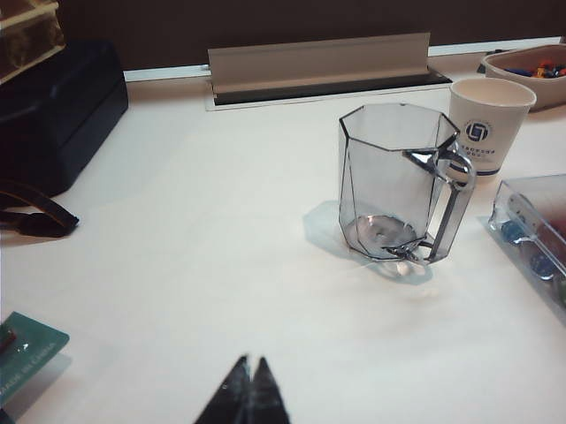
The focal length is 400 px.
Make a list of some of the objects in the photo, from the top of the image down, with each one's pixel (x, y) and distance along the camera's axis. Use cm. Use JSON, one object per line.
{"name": "clear plastic box", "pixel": [31, 33], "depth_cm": 43.7}
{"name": "white paper cup", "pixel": [489, 113], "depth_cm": 35.0}
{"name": "black box", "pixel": [55, 116], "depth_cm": 38.2}
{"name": "clear plastic mug", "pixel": [395, 159], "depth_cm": 25.1}
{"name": "clear plastic box", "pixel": [527, 219], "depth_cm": 30.1}
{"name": "black strap", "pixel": [54, 221], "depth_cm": 35.1}
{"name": "green card", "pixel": [26, 344], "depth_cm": 22.9}

